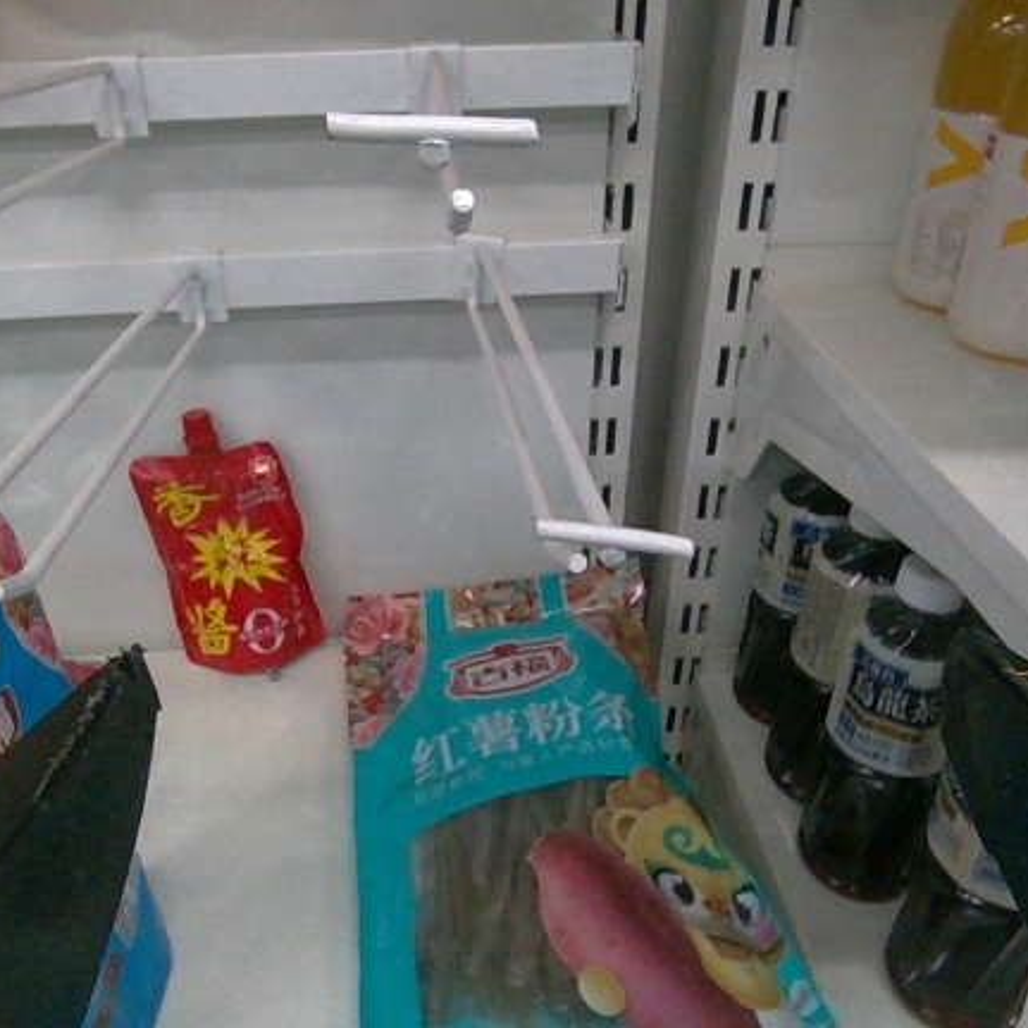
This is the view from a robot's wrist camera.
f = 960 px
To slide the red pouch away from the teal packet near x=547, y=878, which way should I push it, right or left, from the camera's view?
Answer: left
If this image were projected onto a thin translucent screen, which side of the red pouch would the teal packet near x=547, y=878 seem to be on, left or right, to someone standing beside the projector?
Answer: right
